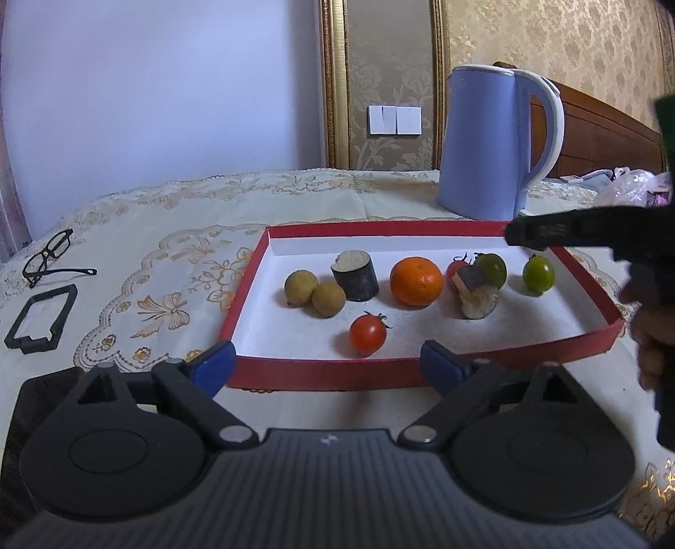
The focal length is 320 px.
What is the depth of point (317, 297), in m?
0.247
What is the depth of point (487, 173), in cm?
39.1
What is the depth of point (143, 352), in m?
0.216
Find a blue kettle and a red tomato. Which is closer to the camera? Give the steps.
Blue kettle: at (486, 172), depth ≈ 39.1 cm
Red tomato: at (366, 330), depth ≈ 19.6 cm
Compare the depths: 19.6 < 39.1
Closer: red tomato
